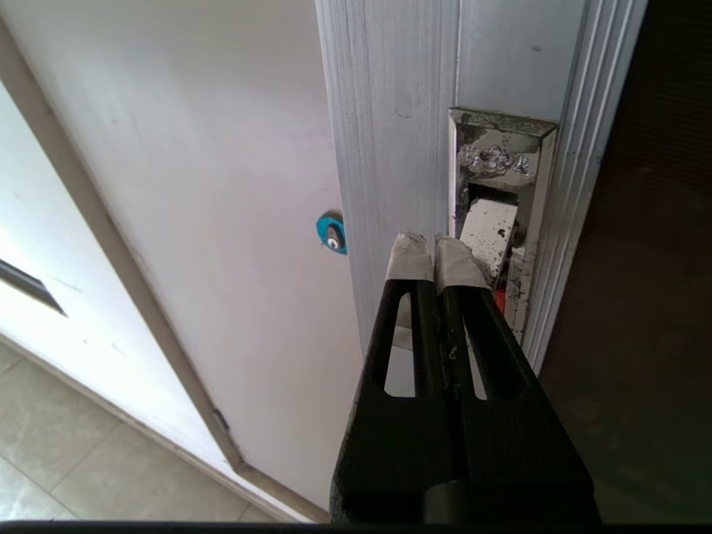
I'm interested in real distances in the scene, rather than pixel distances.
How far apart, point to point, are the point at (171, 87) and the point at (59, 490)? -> Roughly 1635 mm.
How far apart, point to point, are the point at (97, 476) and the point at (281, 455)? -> Roughly 864 mm.
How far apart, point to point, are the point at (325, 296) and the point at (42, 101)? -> Roughly 527 mm.
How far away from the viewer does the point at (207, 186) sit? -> Roughly 646 mm.
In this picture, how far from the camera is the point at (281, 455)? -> Roughly 1199 mm.
